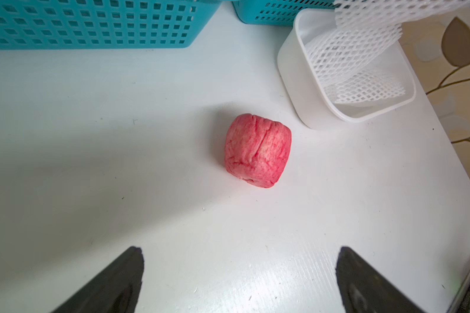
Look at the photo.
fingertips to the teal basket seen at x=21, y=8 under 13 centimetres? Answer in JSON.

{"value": false}

